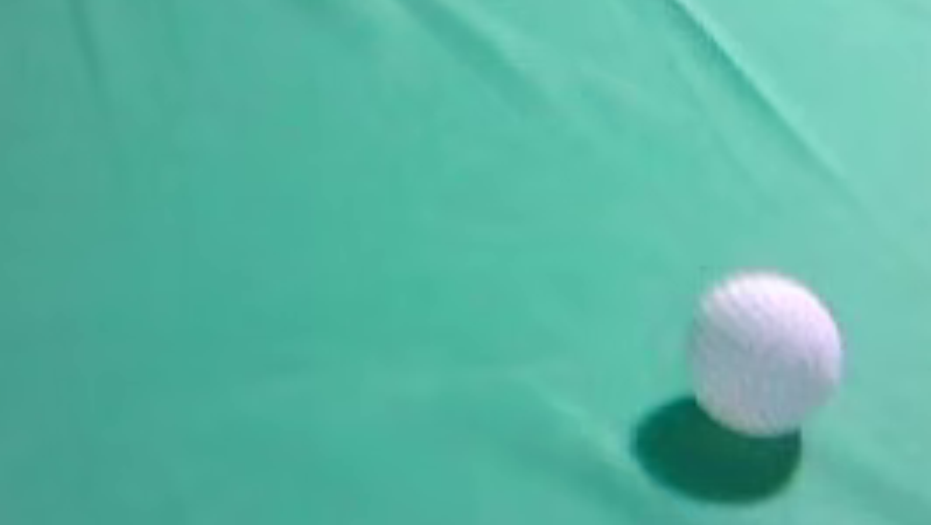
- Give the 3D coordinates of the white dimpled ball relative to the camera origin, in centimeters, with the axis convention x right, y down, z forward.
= (7.3, 1.3, 41.8)
